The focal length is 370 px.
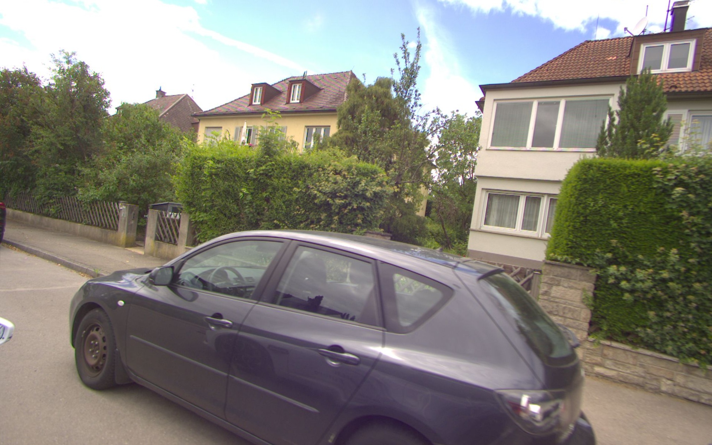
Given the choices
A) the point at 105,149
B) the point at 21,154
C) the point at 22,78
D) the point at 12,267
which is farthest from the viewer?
the point at 21,154

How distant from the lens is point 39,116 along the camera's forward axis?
1314 centimetres

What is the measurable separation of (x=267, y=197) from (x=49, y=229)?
10.3 meters

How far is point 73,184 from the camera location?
40.9ft

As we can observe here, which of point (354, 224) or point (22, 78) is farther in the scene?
point (22, 78)

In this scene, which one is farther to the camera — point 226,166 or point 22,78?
point 22,78

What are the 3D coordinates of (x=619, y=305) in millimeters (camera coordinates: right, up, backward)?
(3152, -848, -4404)

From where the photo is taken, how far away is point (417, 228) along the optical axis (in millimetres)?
12995

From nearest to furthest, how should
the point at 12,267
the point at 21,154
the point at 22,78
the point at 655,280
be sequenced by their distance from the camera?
the point at 655,280 → the point at 12,267 → the point at 22,78 → the point at 21,154

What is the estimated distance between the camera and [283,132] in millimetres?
7827

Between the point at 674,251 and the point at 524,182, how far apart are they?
28.7ft

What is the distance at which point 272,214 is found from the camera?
727 cm

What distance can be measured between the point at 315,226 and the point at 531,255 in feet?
27.7

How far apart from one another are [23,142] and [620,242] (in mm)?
17443

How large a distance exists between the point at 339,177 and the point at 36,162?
12314mm

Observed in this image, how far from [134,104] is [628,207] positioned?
47.9 feet

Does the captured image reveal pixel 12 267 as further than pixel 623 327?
Yes

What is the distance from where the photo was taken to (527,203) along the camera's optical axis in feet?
41.3

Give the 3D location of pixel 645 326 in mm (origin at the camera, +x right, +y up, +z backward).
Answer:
(3371, -1060, -4282)

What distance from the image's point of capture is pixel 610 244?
172 inches

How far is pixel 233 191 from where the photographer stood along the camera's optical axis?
7.76 metres

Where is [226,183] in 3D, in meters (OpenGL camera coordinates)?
(-2.77, 1.00, -7.75)

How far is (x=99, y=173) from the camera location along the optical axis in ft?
39.5
